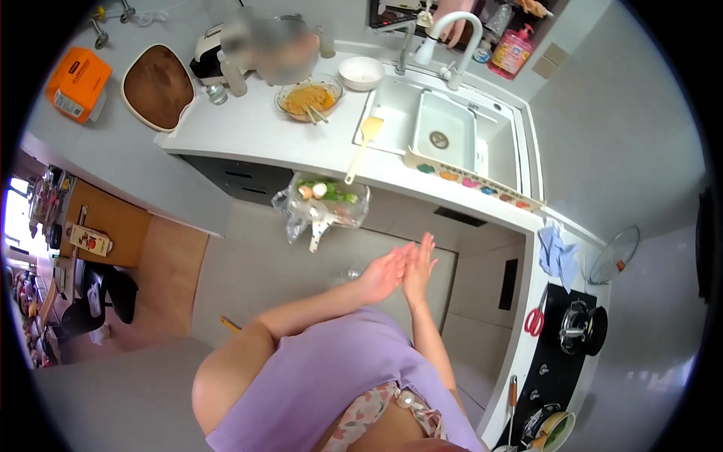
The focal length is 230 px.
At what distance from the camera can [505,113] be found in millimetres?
711

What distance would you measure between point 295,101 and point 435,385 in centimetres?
78.7

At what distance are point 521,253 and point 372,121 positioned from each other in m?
0.701

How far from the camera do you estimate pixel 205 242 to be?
1.303m

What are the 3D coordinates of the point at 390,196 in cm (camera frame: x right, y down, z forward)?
(15.8, -24.7, 122.3)

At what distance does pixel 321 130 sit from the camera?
63.7 centimetres

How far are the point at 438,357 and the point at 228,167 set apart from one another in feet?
3.160

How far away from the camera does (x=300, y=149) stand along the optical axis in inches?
25.22

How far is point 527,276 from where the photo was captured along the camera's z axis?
24.34 inches

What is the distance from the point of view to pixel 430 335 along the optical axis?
43.0 centimetres

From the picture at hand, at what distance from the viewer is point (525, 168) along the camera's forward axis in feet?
2.208

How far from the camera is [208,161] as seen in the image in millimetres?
757

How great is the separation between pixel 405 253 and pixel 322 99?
0.551 m

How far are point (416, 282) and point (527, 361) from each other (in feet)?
1.818

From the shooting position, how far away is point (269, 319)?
0.373m

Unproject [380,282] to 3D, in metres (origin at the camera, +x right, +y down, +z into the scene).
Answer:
(0.035, 0.071, 0.409)

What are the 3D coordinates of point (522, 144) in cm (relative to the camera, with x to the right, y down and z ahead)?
(63.8, -38.6, 69.2)

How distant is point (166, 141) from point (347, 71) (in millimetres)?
746
